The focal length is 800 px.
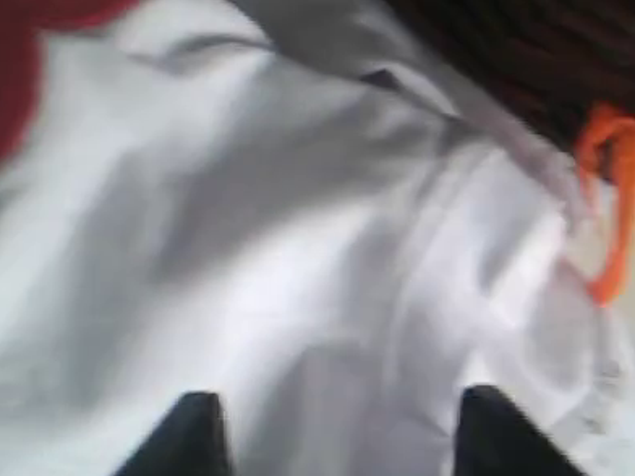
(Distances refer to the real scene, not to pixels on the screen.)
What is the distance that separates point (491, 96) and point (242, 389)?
11.6cm

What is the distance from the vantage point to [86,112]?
0.176m

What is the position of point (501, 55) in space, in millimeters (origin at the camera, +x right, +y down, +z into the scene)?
(49, -49, 213)

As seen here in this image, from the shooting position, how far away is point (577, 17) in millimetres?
170

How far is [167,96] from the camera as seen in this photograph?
180mm

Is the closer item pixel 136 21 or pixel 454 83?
pixel 136 21

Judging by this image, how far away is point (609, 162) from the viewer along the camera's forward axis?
0.697 ft

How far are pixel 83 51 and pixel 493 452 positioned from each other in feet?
0.432

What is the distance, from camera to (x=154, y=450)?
97mm

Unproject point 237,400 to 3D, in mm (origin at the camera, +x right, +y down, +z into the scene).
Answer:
(-17, 34, 168)

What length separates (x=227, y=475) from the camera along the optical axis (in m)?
0.113

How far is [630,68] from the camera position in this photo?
0.566ft

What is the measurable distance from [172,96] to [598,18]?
93 mm

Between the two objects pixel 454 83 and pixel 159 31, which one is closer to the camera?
pixel 159 31

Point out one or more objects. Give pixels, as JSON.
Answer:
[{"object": "small orange tag", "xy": [613, 191]}]

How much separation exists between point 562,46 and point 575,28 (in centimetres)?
1.2

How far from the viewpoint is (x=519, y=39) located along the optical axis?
0.199 m
